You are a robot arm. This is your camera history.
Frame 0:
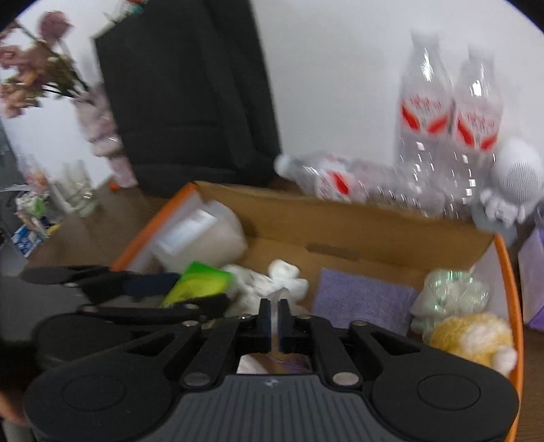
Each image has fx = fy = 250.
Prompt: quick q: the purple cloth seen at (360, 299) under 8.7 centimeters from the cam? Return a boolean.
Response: False

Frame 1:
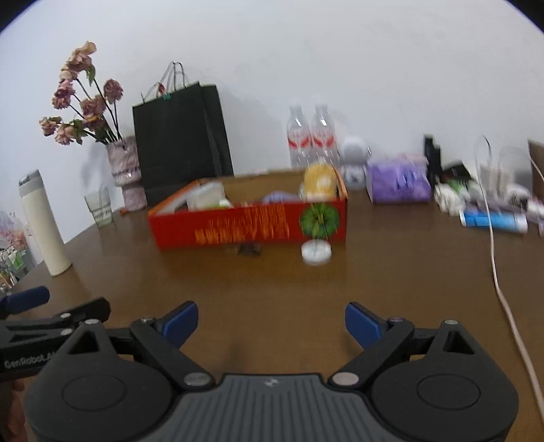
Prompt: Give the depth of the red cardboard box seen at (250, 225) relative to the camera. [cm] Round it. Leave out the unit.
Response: 38

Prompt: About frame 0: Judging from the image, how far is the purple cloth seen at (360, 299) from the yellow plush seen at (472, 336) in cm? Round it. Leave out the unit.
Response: 10

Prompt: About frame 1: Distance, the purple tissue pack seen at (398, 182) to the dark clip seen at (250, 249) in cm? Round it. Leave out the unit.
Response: 34

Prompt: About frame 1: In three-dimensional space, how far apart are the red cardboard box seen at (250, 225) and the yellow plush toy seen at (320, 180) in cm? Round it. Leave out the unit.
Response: 14

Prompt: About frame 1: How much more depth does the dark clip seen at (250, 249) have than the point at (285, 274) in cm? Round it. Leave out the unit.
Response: 6

